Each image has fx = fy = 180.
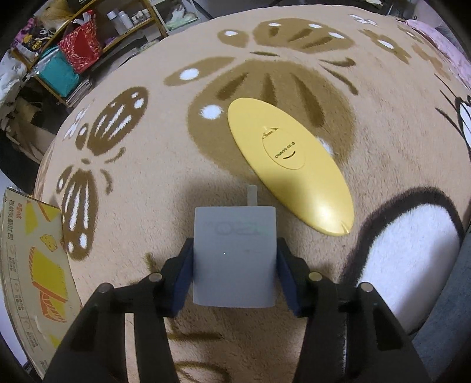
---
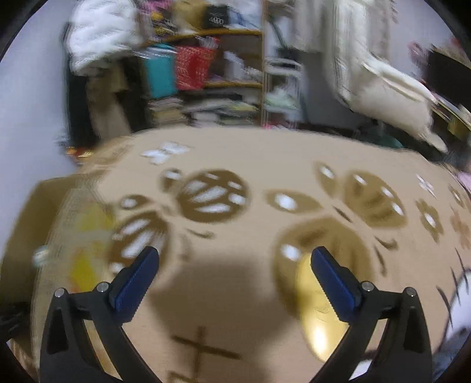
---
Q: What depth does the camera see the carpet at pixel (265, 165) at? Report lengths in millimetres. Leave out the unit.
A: 342
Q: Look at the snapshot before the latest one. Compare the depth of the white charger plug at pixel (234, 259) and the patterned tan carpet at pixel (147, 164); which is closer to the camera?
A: white charger plug
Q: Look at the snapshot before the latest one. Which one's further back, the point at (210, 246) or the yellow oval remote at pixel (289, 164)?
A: yellow oval remote at pixel (289, 164)
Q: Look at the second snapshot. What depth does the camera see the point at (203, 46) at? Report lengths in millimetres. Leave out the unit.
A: 678
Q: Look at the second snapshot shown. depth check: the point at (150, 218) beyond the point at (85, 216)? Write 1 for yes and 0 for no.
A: 1
